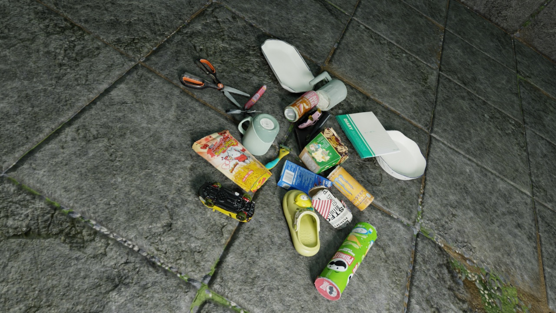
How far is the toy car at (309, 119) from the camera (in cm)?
130.9
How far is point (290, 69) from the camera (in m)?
1.43
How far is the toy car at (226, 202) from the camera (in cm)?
101.5
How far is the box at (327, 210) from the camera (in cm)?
109.4
